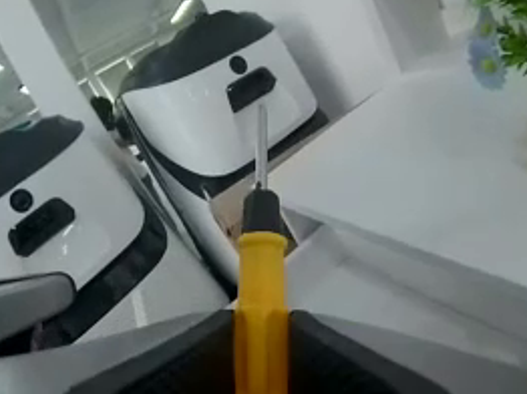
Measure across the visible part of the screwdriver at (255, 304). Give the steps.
True span ~ 1.8 cm
Opposite edges: (236, 304), (286, 304)
Span in pixels = 286 - 236 = 50 px
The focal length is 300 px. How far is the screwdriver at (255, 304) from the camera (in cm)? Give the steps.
Distance from the camera = focal length * true span / span in pixels = 300 * 1.8 / 50 = 10.8 cm
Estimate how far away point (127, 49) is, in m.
3.696
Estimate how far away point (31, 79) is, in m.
1.150
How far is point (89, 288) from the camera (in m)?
0.684
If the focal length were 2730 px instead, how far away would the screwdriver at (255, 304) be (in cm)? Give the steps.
Distance from the camera = focal length * true span / span in pixels = 2730 * 1.8 / 50 = 98.3 cm
